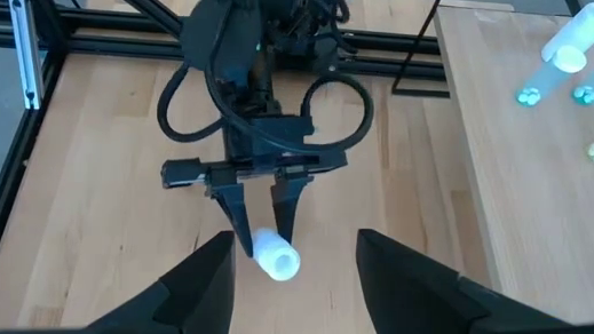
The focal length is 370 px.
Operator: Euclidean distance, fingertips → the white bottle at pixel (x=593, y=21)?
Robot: 0.440 m, roughly.
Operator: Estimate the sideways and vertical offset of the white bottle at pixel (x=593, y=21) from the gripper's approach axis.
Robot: Go 0.315 m to the right and 0.079 m up.
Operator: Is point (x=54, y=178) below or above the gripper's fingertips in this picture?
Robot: Point (x=54, y=178) appears above the gripper's fingertips in the picture.
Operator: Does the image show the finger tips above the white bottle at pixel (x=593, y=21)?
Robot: No.
